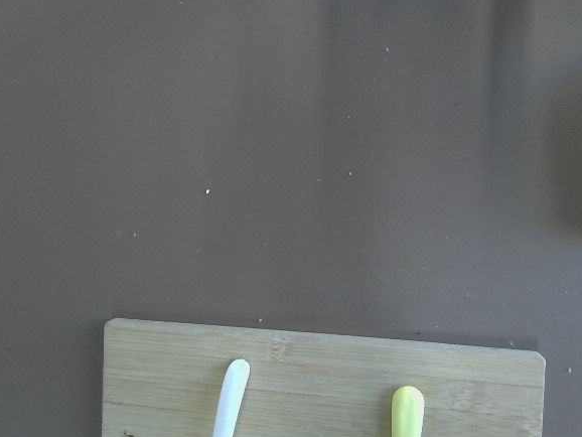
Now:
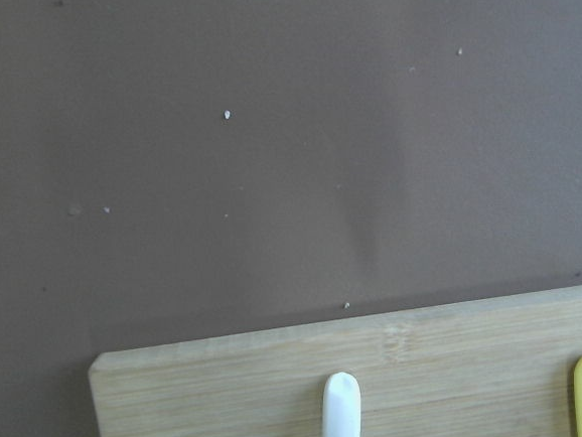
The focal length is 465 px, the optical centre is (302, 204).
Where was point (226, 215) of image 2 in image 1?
[197, 250]
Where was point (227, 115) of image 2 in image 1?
[207, 191]
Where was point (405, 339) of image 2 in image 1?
[285, 347]
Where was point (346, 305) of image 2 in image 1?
[260, 320]
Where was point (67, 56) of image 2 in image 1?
[131, 148]
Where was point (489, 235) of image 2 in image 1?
[358, 293]
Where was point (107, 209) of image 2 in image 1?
[135, 235]
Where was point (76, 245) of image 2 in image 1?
[115, 252]
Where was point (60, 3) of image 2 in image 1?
[132, 120]
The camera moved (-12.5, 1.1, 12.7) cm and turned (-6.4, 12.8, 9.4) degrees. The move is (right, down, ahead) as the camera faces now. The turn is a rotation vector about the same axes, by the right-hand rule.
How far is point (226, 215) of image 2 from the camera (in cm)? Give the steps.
Match in image 1: (197, 250)
Lens distortion: small
Without the rotation = (197, 250) rotated by (6.4, -12.8, -9.4) degrees = (87, 226)
Disparity in x = 87 - 226 = -139 px
Pixels from centre = 87 - 302 = -215 px
Depth = (focal length × move right - pixels from centre × move ahead) / disparity = (465 × (-12.5) - (-215) × 12.7) / (-139) = (-5812.5 - (-2730.5)) / (-139) = -3082 / (-139) = 22.2 cm
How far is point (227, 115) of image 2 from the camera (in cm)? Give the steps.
Match in image 1: (207, 191)
Lens distortion: small
Without the rotation = (207, 191) rotated by (6.4, -12.8, -9.4) degrees = (85, 162)
Disparity in x = 85 - 227 = -142 px
Pixels from centre = 85 - 302 = -217 px
Depth = (focal length × move right - pixels from centre × move ahead) / disparity = (465 × (-12.5) - (-217) × 12.7) / (-142) = (-5812.5 - (-2755.9)) / (-142) = -3056.6 / (-142) = 21.5 cm
